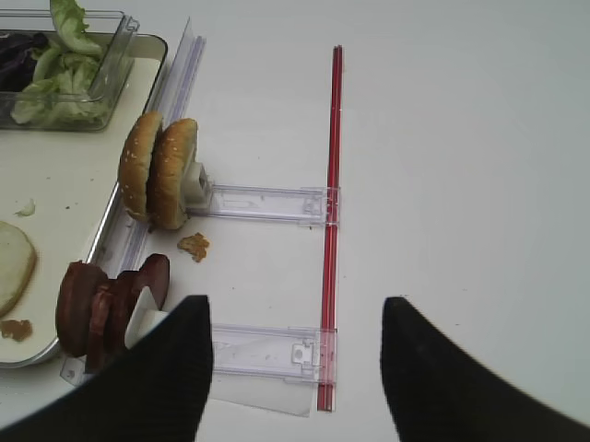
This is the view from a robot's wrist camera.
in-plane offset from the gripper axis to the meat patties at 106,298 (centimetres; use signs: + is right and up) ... [-12.1, -8.7]
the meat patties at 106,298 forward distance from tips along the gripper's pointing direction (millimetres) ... 150
